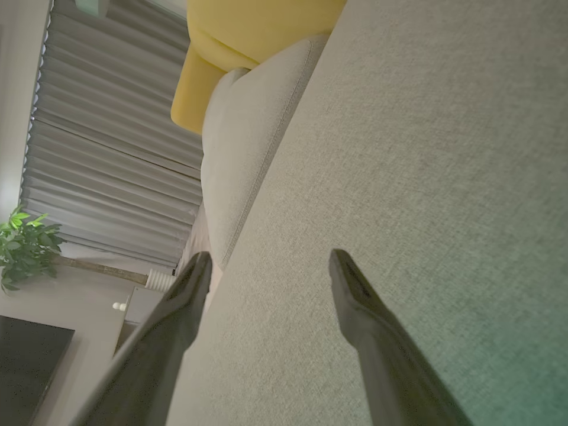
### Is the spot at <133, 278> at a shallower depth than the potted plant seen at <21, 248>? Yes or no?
No.

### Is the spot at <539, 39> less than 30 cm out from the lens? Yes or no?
Yes.

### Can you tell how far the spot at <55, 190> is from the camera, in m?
It's about 3.365 m away.

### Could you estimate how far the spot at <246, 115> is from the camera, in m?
Somewhere near 0.756 m.

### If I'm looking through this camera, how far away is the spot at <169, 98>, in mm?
Looks like 3322 mm.

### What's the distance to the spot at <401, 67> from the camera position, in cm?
I'd estimate 20.6 cm.

